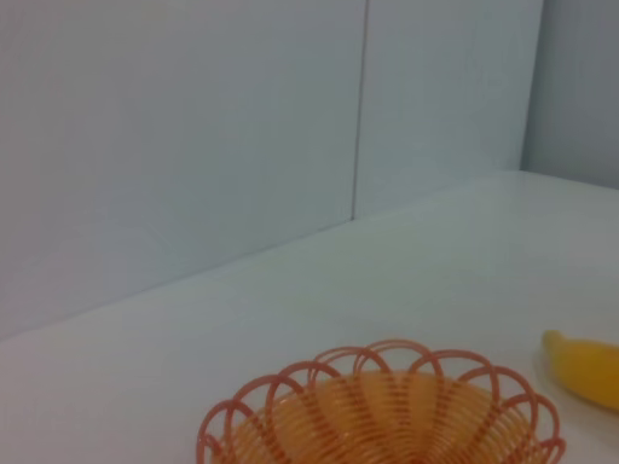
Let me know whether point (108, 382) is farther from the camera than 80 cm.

Nope

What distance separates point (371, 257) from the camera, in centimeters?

64 cm

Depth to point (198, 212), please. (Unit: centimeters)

57 cm

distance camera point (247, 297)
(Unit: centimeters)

55 cm

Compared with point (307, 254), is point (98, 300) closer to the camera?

Yep

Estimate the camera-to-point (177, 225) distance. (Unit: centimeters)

56 cm

